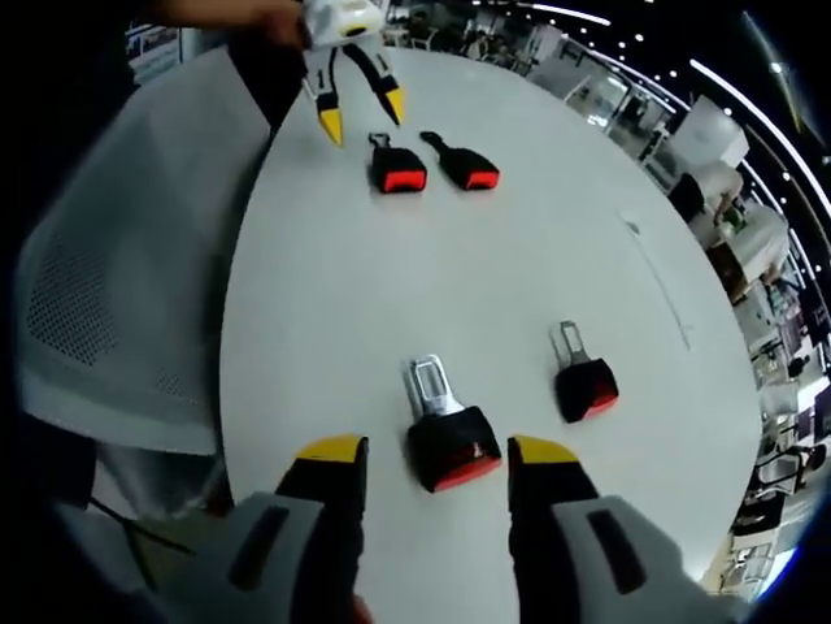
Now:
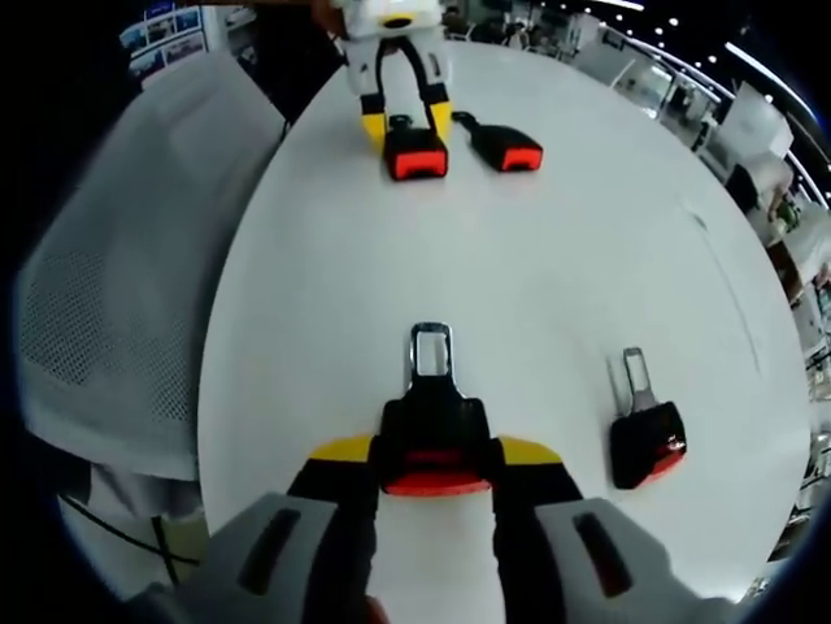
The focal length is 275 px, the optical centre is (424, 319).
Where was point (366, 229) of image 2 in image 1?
[360, 234]
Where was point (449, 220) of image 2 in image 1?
[426, 229]
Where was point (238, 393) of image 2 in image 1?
[261, 370]
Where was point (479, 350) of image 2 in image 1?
[456, 326]
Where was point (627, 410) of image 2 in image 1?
[567, 364]
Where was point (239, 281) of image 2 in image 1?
[249, 274]
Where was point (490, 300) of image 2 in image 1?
[460, 291]
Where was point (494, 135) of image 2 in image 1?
[459, 158]
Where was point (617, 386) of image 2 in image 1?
[558, 350]
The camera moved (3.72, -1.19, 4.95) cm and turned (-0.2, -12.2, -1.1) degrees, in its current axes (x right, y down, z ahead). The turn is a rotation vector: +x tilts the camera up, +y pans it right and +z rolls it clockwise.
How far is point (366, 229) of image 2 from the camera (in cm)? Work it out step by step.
Match in image 1: (360, 234)
Lens distortion: small
Corrected for the turn = (360, 234) rotated by (0.2, 12.2, 1.1) degrees = (421, 234)
Shift in x = 421 − 366 = 55 px
Pixels from centre = 421 − 424 = -3 px
Depth = (focal length × move right − pixels from centre × move ahead) ÷ shift = (275 × 3.72 − (-3) × 4.95) ÷ 55 = (1023 − (-14.85)) ÷ 55 = 1037.85 ÷ 55 = 18.9 cm
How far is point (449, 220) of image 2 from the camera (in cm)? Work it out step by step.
Match in image 1: (426, 229)
Lens distortion: small
Corrected for the turn = (426, 229) rotated by (0.2, 12.2, 1.1) degrees = (487, 226)
Shift in x = 487 − 449 = 38 px
Pixels from centre = 487 − 424 = 63 px
Depth = (focal length × move right − pixels from centre × move ahead) ÷ shift = (275 × 3.72 − 63 × 4.95) ÷ 38 = (1023 − 311.85) ÷ 38 = 711.15 ÷ 38 = 18.7 cm
